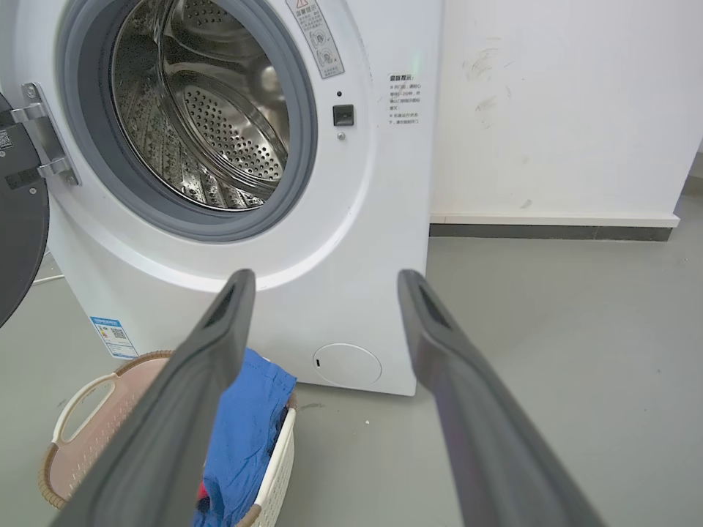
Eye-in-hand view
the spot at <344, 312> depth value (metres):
0.535
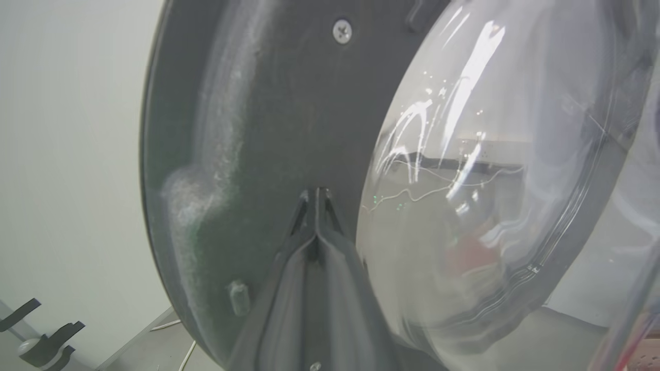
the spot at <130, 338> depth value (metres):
0.690
